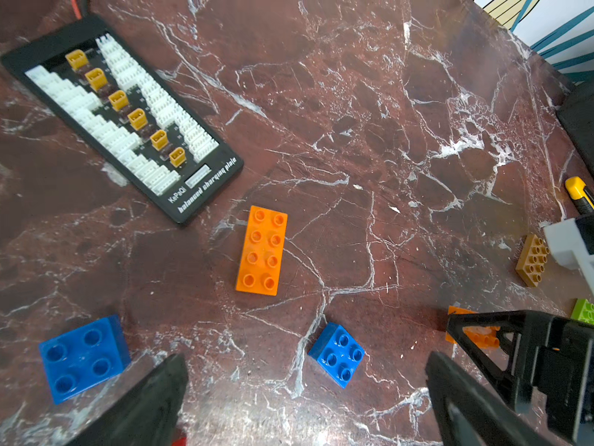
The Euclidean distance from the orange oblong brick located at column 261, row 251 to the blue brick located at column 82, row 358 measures 11.8 cm.
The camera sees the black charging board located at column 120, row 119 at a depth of 17.5 cm.
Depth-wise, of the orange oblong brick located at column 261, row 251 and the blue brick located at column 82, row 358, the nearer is the blue brick.
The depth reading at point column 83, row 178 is 17.5 cm.
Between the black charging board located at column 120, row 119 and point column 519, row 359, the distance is 31.7 cm.
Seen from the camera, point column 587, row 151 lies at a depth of 43.8 cm.
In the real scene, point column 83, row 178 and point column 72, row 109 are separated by 4.2 cm, point to point.
